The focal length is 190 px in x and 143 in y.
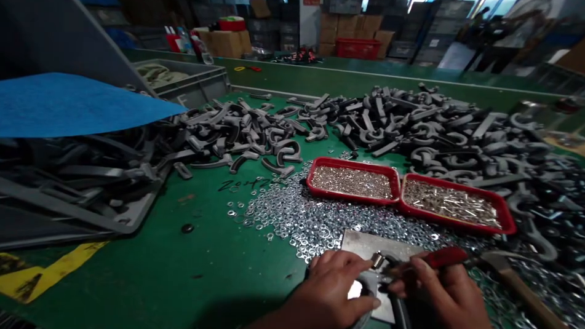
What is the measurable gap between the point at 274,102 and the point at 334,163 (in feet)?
1.973

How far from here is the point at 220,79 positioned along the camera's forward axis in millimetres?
923

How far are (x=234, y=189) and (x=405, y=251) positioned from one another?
1.308 ft

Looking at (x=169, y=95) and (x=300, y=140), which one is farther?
(x=169, y=95)

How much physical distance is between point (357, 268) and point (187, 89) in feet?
3.075

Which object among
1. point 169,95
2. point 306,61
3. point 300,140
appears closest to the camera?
point 300,140

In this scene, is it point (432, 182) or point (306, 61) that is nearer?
point (432, 182)

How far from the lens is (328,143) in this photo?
25.07 inches

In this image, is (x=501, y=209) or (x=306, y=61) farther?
(x=306, y=61)

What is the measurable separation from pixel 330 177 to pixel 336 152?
17.0 cm

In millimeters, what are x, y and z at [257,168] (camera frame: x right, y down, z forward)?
(-93, 16, 535)

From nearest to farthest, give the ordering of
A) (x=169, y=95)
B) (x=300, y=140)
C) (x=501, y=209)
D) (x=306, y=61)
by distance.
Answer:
(x=501, y=209) → (x=300, y=140) → (x=169, y=95) → (x=306, y=61)

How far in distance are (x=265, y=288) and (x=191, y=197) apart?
29.4cm

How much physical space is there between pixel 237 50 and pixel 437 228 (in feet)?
6.405

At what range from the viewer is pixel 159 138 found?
0.505m

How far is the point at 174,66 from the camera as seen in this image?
0.917 m

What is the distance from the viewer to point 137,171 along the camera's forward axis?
37.3 cm

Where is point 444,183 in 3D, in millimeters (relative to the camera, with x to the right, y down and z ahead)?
(346, 57, 400)

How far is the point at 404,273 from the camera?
260 millimetres

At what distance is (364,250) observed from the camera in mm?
339

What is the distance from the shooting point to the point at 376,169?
44.8 cm

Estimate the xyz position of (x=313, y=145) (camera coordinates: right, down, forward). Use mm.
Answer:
(72, -85, 630)

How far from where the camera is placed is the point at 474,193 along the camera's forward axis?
1.259ft
